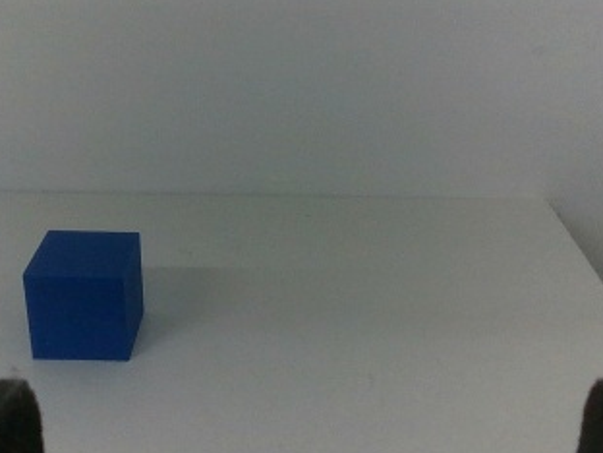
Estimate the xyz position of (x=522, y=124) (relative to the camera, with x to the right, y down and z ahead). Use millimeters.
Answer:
(159, -73, 641)

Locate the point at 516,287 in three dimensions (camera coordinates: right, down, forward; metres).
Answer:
(0.132, 0.037, 0.545)

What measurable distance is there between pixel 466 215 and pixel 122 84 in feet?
0.87

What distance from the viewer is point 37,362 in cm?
45.0

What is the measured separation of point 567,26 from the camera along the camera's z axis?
0.61 m

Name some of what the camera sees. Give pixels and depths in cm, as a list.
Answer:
- blue cube (82,295): 43.3 cm

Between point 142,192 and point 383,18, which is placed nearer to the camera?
point 383,18

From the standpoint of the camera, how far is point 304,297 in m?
0.53

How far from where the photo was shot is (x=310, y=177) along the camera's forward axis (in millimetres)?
653

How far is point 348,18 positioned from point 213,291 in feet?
0.70

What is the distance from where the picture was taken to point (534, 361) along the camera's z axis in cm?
47.3

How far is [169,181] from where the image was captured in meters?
0.65

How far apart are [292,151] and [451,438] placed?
11.32 inches

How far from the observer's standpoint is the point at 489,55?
619 millimetres

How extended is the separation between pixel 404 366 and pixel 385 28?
255 millimetres

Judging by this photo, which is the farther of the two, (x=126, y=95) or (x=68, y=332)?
(x=126, y=95)

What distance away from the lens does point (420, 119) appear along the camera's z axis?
63.7 centimetres

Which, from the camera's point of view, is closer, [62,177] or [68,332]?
[68,332]
